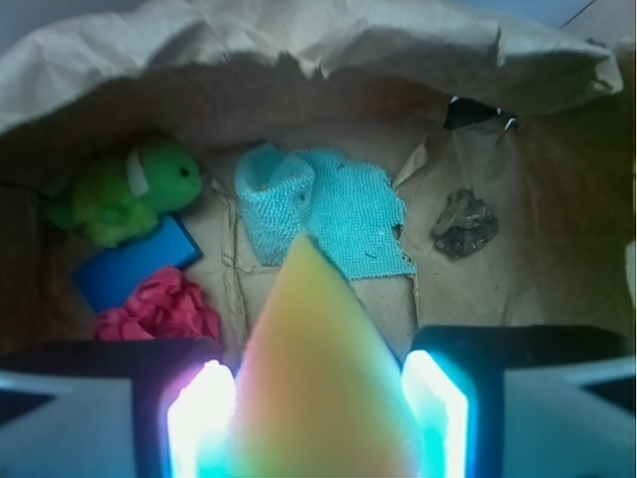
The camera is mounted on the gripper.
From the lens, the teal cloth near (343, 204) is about 7.8 inches away.
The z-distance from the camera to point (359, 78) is 6.5 inches.
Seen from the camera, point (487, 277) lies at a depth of 8.1 inches.
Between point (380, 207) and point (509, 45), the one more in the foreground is point (509, 45).
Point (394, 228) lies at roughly 7.8 inches from the camera.
